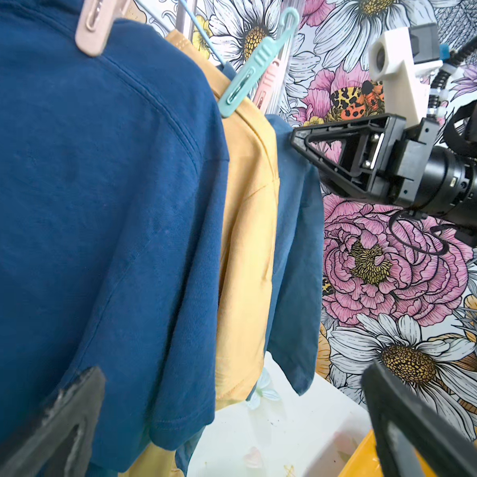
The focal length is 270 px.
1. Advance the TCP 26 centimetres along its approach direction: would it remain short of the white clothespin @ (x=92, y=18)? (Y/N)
N.
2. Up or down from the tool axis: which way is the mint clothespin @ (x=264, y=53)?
up
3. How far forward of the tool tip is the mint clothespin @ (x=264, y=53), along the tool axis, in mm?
124
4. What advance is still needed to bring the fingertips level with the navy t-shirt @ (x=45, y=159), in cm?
9.5
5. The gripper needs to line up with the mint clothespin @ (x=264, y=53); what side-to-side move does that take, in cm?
right: 1.6
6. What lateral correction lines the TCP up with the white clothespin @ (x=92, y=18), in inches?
left: 2.9
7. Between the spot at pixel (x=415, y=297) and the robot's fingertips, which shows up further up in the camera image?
The spot at pixel (x=415, y=297).
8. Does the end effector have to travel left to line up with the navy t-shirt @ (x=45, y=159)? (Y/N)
Y.
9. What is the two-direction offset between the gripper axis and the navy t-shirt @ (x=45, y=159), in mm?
left: 112, up: 52
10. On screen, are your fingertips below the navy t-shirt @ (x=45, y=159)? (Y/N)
Y.
